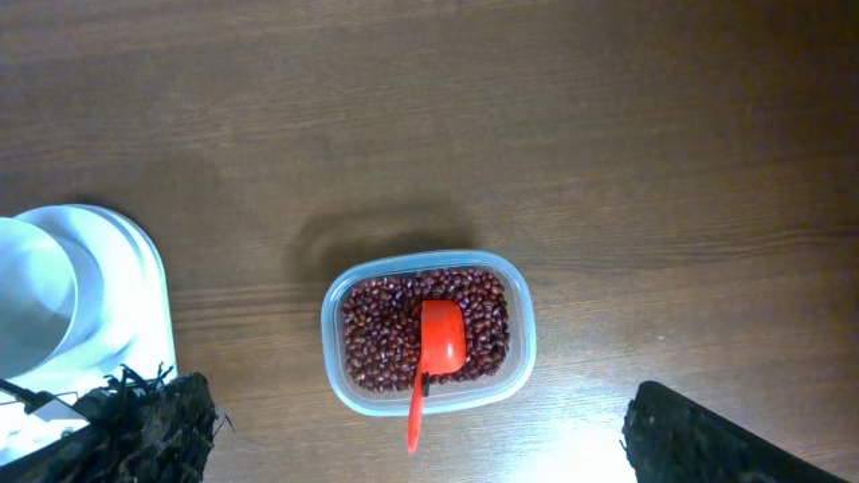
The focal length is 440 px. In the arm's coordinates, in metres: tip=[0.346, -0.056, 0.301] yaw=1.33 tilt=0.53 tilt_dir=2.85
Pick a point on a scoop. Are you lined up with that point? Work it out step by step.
Scoop: at (443, 326)
Spot straight below the gripper: (417, 316)
Error right in the picture ≈ 0.020 m
Error up in the picture ≈ -0.005 m
Picture right, in the arm's axes = (cos(yaw), sin(yaw)) = (cos(1.33), sin(1.33)) = (0.238, 0.971)
Picture up, in the arm's axes = (-sin(yaw), cos(yaw)) = (-0.971, 0.238)
Move = error right × picture right + error up × picture up = 0.020 × (0.238, 0.971) + (-0.005) × (-0.971, 0.238) = (0.010, 0.018) m
Target = tip + move = (0.346, -0.056) + (0.010, 0.018) = (0.356, -0.038) m
Distance to move = √(0.010² + 0.018²) = 0.021 m
Lined up (within 0.02 m)? 0.021 ≥ 0.02, so no
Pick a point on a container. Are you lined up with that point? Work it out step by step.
Container: at (454, 396)
Spot straight below the gripper: (417, 316)
Error right in the picture ≈ 0.029 m
Error up in the picture ≈ -0.059 m
Picture right, in the arm's axes = (cos(yaw), sin(yaw)) = (cos(1.33), sin(1.33)) = (0.238, 0.971)
Picture up, in the arm's axes = (-sin(yaw), cos(yaw)) = (-0.971, 0.238)
Move = error right × picture right + error up × picture up = 0.029 × (0.238, 0.971) + (-0.059) × (-0.971, 0.238) = (0.064, 0.014) m
Target = tip + move = (0.346, -0.056) + (0.064, 0.014) = (0.410, -0.042) m
Distance to move = √(0.064² + 0.014²) = 0.066 m
Lined up (within 0.02 m)? 0.066 ≥ 0.02, so no
